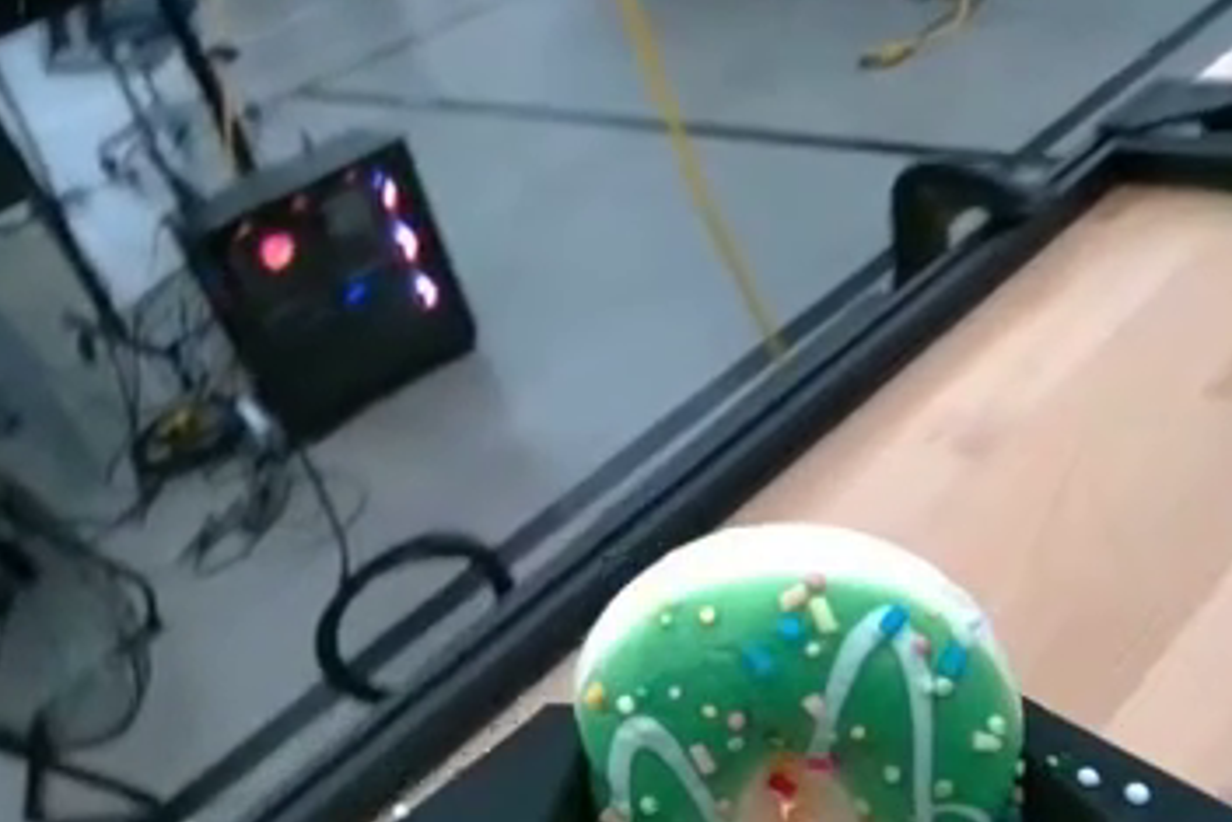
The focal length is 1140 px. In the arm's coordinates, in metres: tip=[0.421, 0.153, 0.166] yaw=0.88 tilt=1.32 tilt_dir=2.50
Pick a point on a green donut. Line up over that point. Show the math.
Green donut: at (792, 687)
Going straight down, the gripper lands at: (771, 723)
Offset right in the image: about 0.004 m
Offset up in the image: about -0.015 m, after correcting for the viewing angle (in raw pixels, the point is above the landing spot)
Image right, in the arm's axes = (cos(yaw), sin(yaw)) = (cos(0.88), sin(0.88)) = (0.637, 0.771)
Image up, in the arm's axes = (-sin(yaw), cos(yaw)) = (-0.771, 0.637)
Move = offset right * image right + offset up * image up = 0.004 * (0.637, 0.771) + (-0.015) * (-0.771, 0.637) = (0.014, -0.006) m
Goal = tip + move = (0.421, 0.153) + (0.014, -0.006) = (0.435, 0.147) m
Distance to move = sqrt(0.014^2 + (-0.006)^2) = 0.015 m
Lined up to begin with (within 0.02 m)? 0.015 < 0.02, so yes
